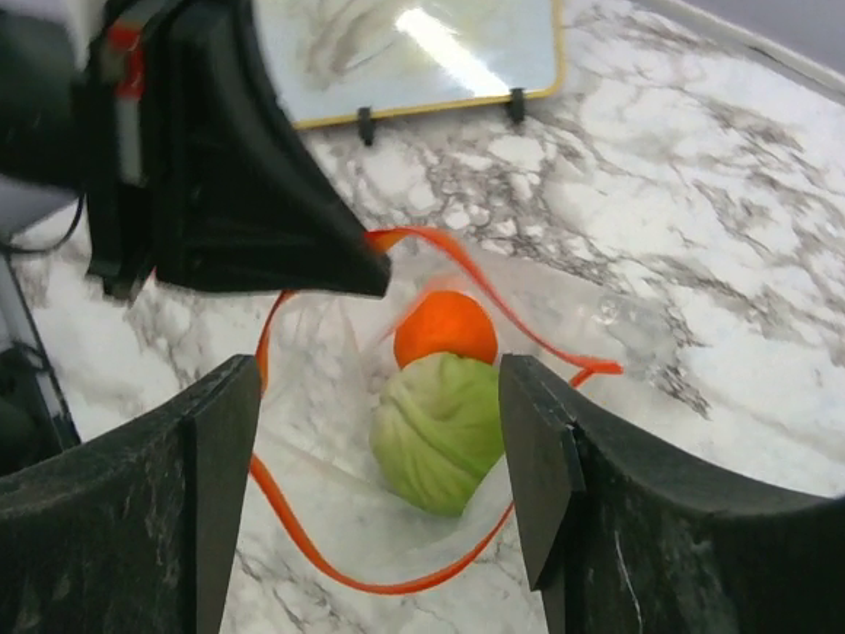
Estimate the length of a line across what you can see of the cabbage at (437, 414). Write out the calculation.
True span ≈ 9.3 cm
Edge pixels: (437, 353), (437, 513)
Span in the image = 513 − 353 = 160 px
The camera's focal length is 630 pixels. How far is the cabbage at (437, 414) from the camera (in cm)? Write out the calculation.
Depth = focal length × true span ÷ span in the image = 630 × 9.3 ÷ 160 = 36.6 cm
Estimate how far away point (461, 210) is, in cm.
56.6
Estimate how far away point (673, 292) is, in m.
0.487
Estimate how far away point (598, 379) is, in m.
0.456
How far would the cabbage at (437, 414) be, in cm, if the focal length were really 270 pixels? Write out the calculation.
Depth = focal length × true span ÷ span in the image = 270 × 9.3 ÷ 160 = 15.7 cm
